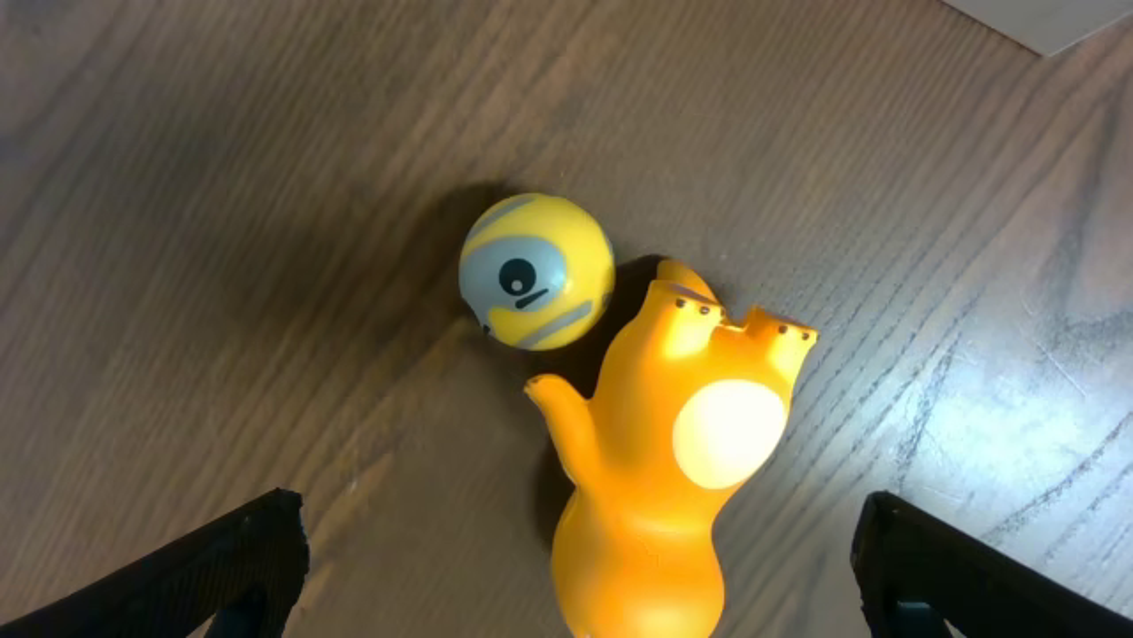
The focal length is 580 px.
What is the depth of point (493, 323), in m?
0.205
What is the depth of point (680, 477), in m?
0.184
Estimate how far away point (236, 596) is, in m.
0.082
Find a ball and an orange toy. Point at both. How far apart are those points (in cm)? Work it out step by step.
Ball: pixel (537, 256), depth: about 19.5 cm
Orange toy: pixel (662, 443), depth: about 18.2 cm
Gap across the image: about 7.3 cm
Depth gap = 19.5 - 18.2 = 1.3 cm
Straight-line distance = sqrt(gap across the image^2 + depth gap^2) = sqrt(7.3^2 + 1.3^2) = 7.4 cm
